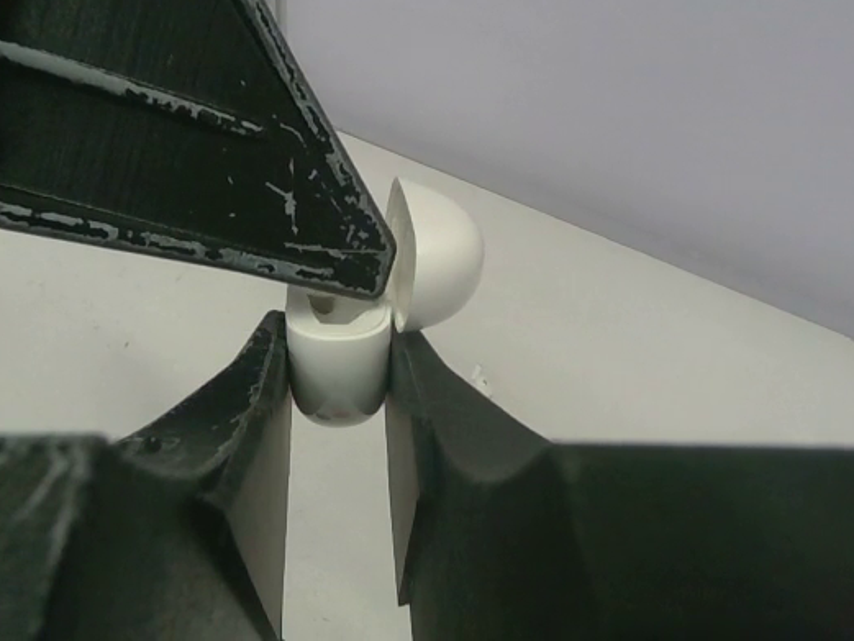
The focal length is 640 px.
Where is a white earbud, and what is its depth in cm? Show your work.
Position in the image: (336, 333)
Edge pixels: (295, 395), (455, 202)
Apparent span = sqrt((455 - 295)**2 + (395 - 202)**2) = 251 px
Real span ~ 4.9 cm
Distance = focal length * real span / apparent span = 640 * 4.9 / 251 = 12.5 cm
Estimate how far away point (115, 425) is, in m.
0.42
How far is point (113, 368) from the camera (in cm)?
46.8
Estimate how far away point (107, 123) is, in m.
0.10
